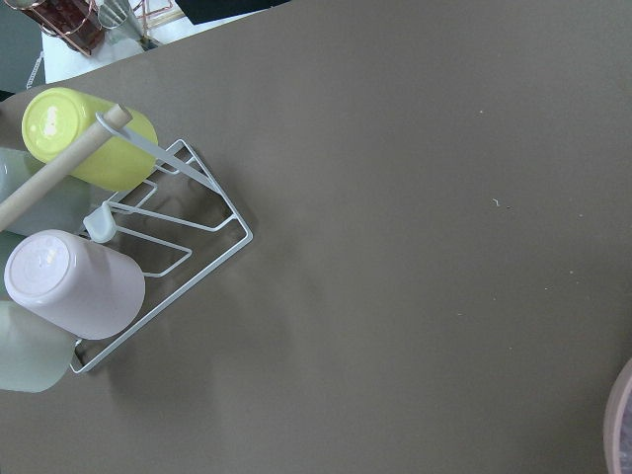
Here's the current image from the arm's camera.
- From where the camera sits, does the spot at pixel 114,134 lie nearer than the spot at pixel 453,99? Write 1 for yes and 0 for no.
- 1
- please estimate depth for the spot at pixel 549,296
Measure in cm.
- I'd estimate 38.8 cm.
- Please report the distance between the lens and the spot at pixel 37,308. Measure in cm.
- The depth is 31.4 cm.
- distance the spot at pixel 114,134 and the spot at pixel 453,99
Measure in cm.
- The distance is about 29.8 cm.
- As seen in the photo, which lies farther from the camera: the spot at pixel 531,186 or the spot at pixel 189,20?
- Probably the spot at pixel 189,20.
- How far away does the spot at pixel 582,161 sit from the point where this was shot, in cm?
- Maybe 39.9 cm.
